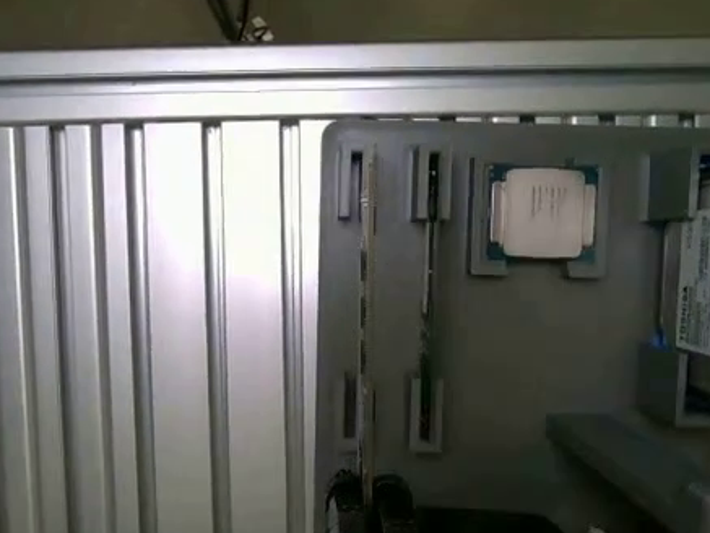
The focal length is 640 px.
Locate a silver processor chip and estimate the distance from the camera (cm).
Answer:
(x=541, y=213), 30.8 centimetres
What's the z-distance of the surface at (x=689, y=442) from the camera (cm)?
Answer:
Roughly 32.8 centimetres from the viewpoint.
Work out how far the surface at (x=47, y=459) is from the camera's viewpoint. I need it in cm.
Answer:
It's about 31.9 centimetres away.
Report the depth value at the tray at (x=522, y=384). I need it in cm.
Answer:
32.2 centimetres.
